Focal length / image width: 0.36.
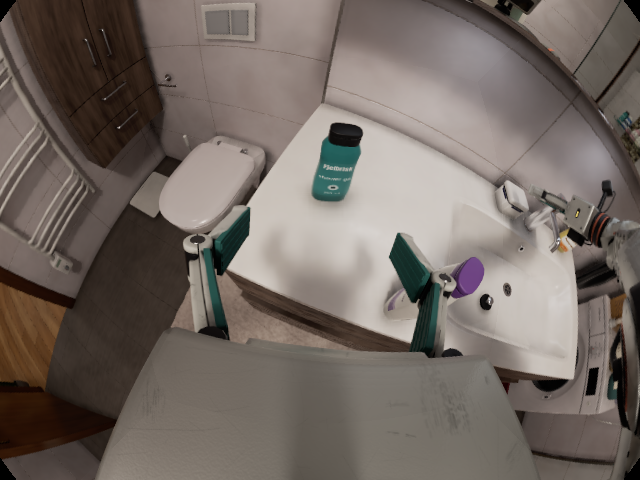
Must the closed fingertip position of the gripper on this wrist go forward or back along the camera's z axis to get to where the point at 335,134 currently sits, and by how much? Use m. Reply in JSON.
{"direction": "forward", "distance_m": 0.120}

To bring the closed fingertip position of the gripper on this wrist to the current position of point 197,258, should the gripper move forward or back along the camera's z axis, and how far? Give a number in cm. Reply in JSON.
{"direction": "back", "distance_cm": 6.2}

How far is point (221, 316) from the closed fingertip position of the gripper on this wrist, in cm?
10.8

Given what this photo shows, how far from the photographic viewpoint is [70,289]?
85.0 centimetres

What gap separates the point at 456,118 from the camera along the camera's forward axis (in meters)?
0.45

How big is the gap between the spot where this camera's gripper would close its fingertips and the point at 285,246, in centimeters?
22.2

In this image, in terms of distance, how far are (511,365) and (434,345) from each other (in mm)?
515

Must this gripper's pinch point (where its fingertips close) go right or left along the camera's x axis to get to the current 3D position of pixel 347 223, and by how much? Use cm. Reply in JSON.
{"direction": "right", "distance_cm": 4.7}

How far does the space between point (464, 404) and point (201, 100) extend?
1260mm

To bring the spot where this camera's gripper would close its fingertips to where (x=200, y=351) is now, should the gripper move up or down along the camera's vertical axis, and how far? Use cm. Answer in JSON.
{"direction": "down", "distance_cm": 2.6}

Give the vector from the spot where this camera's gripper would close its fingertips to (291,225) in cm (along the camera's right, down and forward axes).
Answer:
(-5.2, -2.4, 23.1)

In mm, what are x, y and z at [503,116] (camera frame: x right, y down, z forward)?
(438, -295, 379)

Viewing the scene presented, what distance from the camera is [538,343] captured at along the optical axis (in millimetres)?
455

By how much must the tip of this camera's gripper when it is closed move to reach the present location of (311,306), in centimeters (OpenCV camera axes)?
(-1.6, 10.5, 18.1)

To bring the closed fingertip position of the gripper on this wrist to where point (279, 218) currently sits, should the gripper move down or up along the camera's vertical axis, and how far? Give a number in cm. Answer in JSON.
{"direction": "up", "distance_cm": 3.7}

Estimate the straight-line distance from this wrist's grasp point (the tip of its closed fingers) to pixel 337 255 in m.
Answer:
0.22

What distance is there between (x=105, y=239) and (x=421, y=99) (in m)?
1.85

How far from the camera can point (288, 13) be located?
462 millimetres

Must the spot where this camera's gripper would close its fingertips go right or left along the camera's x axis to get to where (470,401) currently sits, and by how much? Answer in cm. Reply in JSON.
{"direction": "right", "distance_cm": 3.5}

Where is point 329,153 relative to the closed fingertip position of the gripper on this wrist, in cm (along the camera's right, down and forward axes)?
(1.1, -12.4, 14.9)
